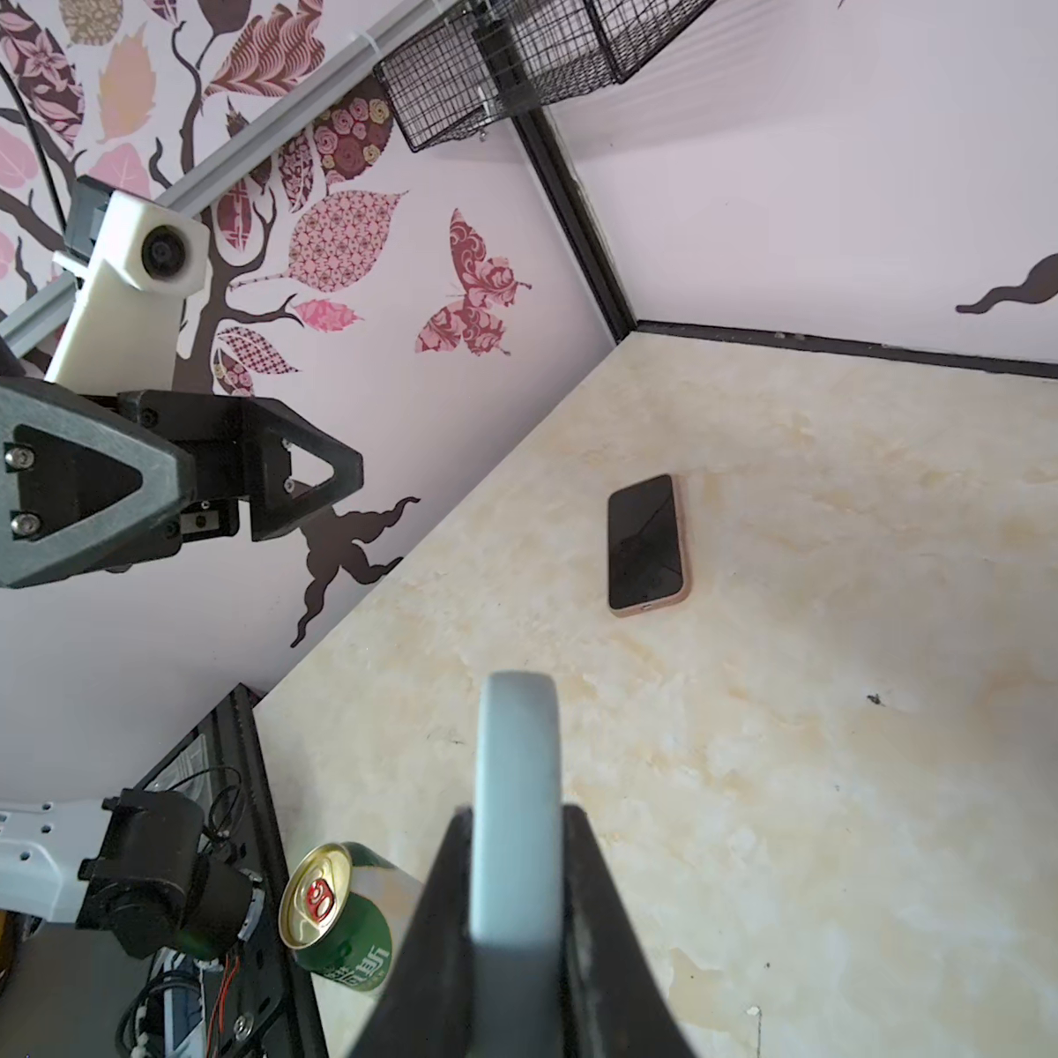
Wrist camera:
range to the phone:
57.7 cm
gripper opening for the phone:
7.1 cm
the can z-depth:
34.6 cm
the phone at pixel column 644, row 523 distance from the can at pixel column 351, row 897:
37.6 cm
